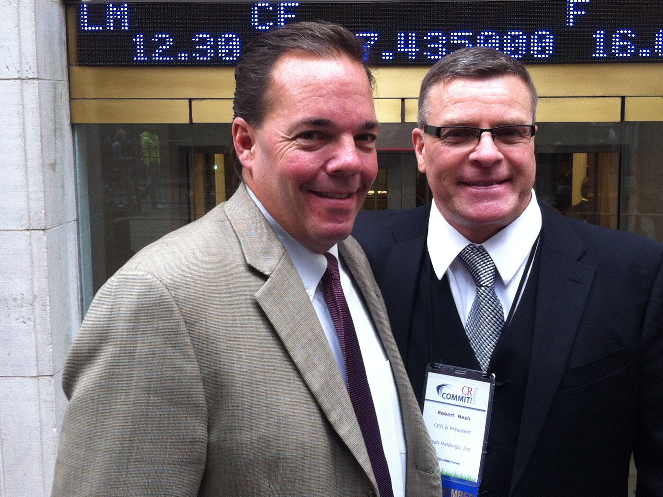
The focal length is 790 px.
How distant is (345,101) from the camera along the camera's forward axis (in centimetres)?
172

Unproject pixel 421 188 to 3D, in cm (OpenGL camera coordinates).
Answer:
(59, 39, -507)

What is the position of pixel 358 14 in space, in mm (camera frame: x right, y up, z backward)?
(170, 1467, -4867)

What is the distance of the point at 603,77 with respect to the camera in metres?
4.79

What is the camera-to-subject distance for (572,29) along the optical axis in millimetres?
4745

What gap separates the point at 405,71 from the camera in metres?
4.91

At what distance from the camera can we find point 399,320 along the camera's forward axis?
246 cm

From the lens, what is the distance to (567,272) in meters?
2.37

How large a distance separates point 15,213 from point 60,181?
0.37 meters

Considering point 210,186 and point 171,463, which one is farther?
point 210,186

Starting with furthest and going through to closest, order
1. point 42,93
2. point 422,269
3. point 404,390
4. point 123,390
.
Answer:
point 42,93 → point 422,269 → point 404,390 → point 123,390

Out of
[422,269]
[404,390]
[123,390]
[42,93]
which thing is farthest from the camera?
[42,93]

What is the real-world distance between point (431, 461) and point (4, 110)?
3.75 meters

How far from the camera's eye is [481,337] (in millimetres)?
2369

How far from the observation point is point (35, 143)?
477cm

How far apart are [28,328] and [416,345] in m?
3.24

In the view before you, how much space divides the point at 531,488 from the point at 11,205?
12.2 feet

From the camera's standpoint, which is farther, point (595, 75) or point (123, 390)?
point (595, 75)

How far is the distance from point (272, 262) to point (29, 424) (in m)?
3.82

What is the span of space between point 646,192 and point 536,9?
1357 millimetres

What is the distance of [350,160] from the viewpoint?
172cm

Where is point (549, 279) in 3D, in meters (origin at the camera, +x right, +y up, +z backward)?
(0.66, -0.10, -2.37)

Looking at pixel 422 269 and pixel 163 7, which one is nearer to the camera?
pixel 422 269
